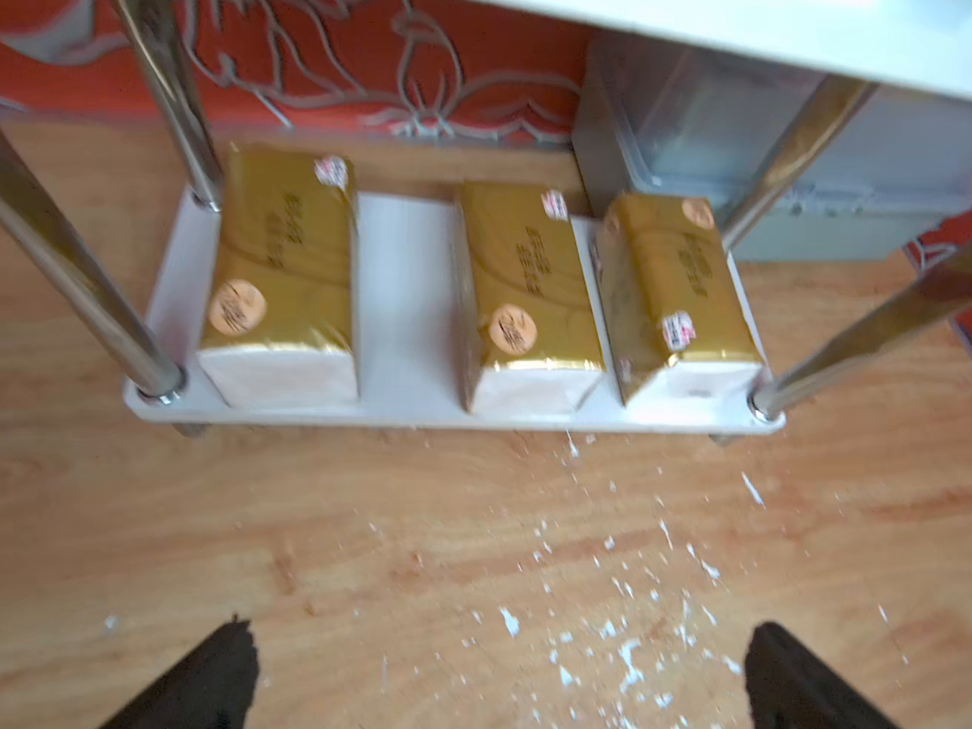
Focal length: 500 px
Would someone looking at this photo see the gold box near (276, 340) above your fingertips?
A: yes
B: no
A
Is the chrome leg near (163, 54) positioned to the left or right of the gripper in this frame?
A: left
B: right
A
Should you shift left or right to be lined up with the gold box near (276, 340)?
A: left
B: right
A
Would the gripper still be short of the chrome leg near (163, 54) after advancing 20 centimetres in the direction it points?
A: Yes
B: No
A
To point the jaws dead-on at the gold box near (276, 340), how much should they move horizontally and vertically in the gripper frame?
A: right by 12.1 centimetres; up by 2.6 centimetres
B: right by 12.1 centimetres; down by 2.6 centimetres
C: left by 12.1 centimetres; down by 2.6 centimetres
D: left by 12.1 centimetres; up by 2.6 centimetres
C
